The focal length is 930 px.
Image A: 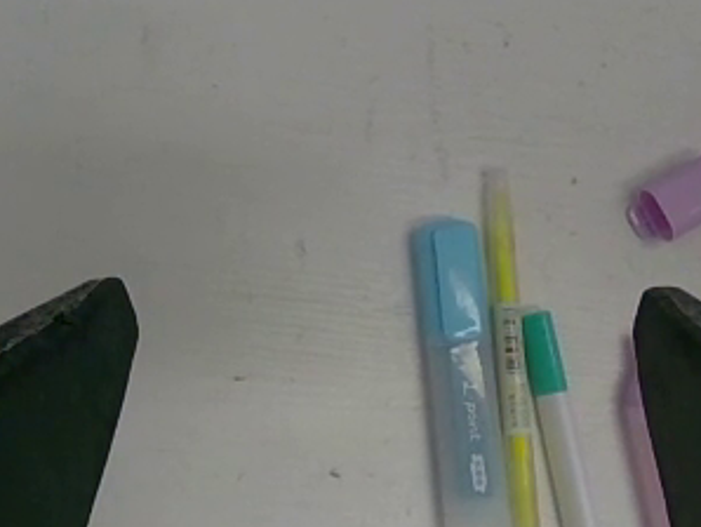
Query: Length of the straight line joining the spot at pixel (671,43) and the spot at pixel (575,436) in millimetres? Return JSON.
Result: {"result_mm": 173}
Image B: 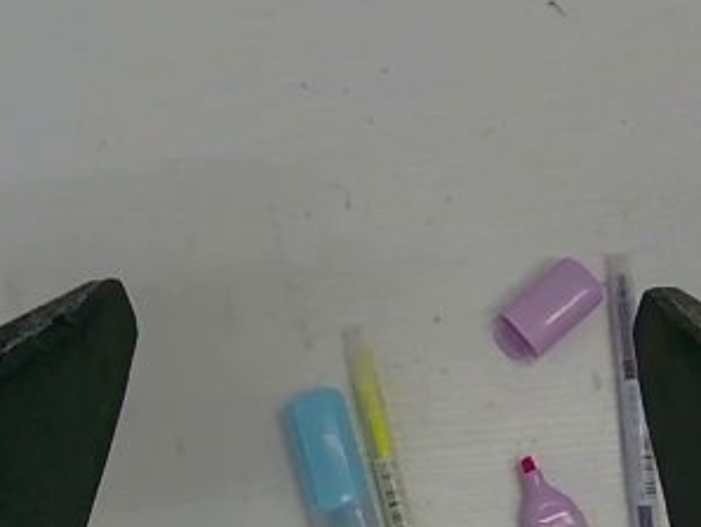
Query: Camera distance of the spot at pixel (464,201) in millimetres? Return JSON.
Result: {"result_mm": 398}
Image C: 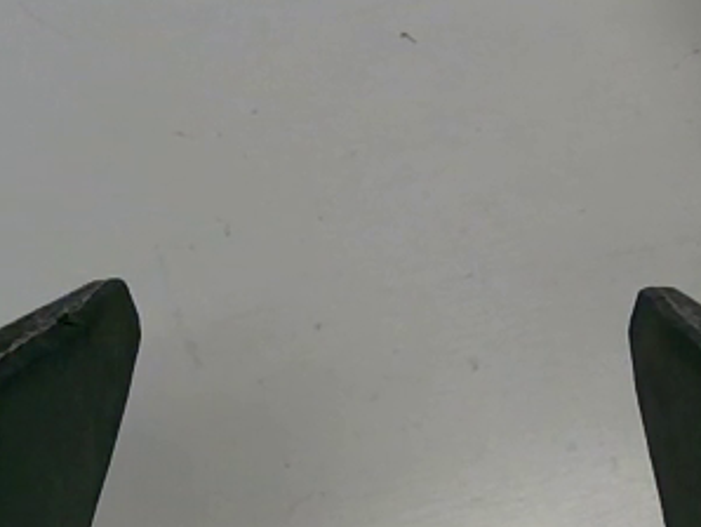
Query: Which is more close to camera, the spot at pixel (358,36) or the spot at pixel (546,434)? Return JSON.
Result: {"result": "spot at pixel (546,434)"}
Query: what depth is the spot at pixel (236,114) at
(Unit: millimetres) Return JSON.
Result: {"result_mm": 459}
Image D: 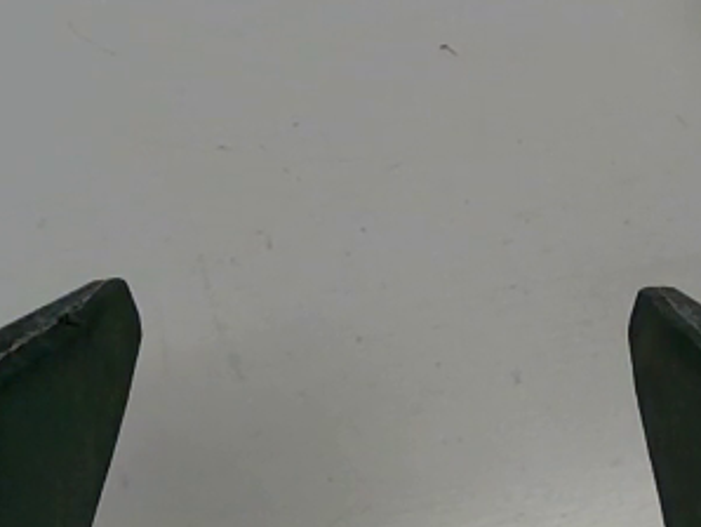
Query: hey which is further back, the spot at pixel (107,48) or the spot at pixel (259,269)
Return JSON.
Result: {"result": "spot at pixel (107,48)"}
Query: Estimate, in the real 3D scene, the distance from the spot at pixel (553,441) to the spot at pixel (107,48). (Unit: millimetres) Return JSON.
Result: {"result_mm": 305}
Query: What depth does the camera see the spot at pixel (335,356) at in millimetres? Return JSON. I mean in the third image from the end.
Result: {"result_mm": 378}
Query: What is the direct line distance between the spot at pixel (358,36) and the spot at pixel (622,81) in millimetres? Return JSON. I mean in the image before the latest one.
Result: {"result_mm": 138}
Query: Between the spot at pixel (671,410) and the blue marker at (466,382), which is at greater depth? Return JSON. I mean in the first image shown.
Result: {"result": "blue marker at (466,382)"}
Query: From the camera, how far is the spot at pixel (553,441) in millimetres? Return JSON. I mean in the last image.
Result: {"result_mm": 380}
